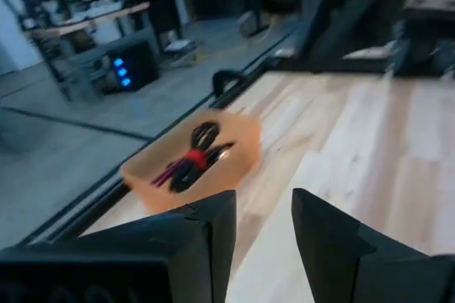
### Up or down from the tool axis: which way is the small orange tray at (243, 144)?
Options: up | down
down

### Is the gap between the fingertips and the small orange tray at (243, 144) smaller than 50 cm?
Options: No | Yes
Yes

